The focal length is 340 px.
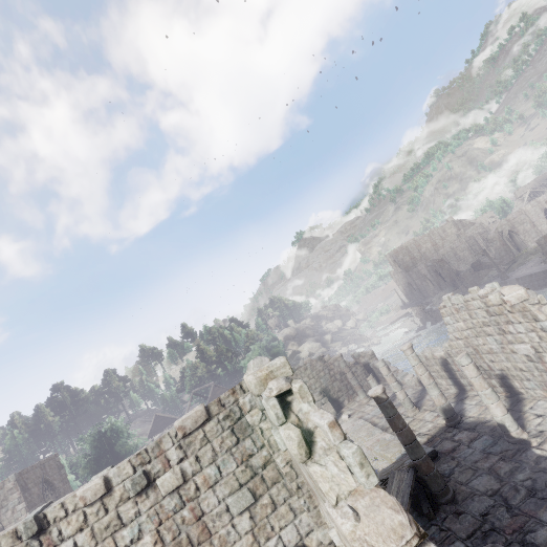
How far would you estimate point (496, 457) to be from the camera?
38.6ft

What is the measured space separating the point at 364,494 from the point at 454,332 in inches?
577

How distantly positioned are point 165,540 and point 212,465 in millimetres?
1764

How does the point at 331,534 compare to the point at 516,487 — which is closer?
the point at 331,534

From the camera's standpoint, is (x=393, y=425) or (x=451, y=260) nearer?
(x=393, y=425)

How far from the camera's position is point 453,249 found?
253 feet

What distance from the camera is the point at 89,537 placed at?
6.92 m

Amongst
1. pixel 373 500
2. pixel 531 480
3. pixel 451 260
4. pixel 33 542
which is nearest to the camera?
pixel 373 500

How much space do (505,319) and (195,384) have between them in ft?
223

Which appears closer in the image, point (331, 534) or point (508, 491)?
point (331, 534)

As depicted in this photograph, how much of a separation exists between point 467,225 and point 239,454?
88506mm

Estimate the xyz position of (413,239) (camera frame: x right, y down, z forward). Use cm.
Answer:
(3150, -745, 7795)

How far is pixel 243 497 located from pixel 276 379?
4.01 meters

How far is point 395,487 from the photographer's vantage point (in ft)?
38.6

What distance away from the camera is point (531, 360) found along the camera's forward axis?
13.2 m

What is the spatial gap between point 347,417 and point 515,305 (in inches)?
586

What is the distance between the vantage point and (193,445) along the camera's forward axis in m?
7.74

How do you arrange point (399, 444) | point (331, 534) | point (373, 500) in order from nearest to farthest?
point (373, 500) < point (331, 534) < point (399, 444)

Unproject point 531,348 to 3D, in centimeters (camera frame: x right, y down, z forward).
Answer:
(958, 284, 1288)

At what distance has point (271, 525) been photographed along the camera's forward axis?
24.6ft

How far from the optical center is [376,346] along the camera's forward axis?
204 ft

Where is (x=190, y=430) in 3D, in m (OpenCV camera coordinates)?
(-2.00, 3.75, 7.77)

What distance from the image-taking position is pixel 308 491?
7.49 m
